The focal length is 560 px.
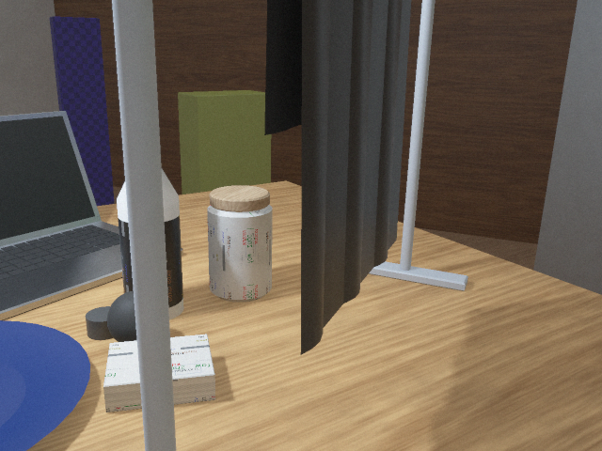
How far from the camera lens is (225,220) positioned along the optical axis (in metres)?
0.63

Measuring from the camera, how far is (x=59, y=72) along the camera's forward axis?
8.325ft

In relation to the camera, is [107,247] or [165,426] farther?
[107,247]

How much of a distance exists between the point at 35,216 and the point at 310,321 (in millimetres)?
629

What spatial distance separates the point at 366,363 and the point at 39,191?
595mm

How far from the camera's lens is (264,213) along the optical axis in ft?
2.12

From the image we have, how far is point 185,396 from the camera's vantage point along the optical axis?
47.3 cm

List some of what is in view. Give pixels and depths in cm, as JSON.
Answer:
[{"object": "cylinder", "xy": [98, 323], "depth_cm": 56.7}, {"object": "box", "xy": [185, 373], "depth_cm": 47.3}, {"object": "jar", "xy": [240, 242], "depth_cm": 64.0}]

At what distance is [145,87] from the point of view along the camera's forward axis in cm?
20.5

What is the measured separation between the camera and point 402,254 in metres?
0.75

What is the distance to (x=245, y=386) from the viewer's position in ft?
1.65

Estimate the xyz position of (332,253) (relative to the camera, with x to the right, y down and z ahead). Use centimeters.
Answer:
(2.3, 2.1, 41.2)

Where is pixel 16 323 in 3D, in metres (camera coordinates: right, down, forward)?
(-0.295, 0.102, 0.566)

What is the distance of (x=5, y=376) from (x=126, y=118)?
397 mm

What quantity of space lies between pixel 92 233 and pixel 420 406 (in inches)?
23.12

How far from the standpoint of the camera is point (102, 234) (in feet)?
2.81
